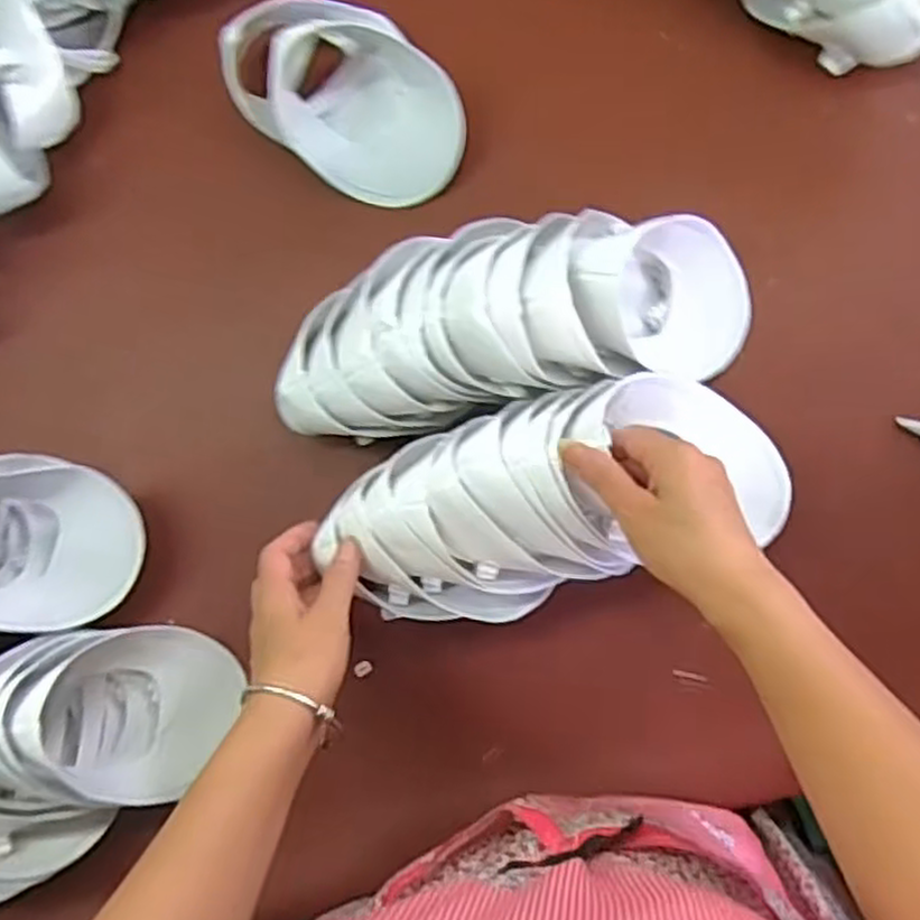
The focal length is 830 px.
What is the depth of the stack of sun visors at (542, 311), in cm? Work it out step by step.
Endpoints: (274, 385), (750, 293)
Physical size ≈ 34.9 cm
Size in pixels = √((750 - 274)² + (385 - 293)²) = 485 px
Distance from the camera = focal length · physical size / size in pixels = 830 · 34.9 / 485 = 59.7 cm
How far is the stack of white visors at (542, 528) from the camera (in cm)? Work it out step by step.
Endpoints: (317, 567), (766, 435)
Physical size ≈ 31.6 cm
Size in pixels = √((766 - 317)² + (567 - 435)²) = 468 px
Distance from the camera = focal length · physical size / size in pixels = 830 · 31.6 / 468 = 56.0 cm
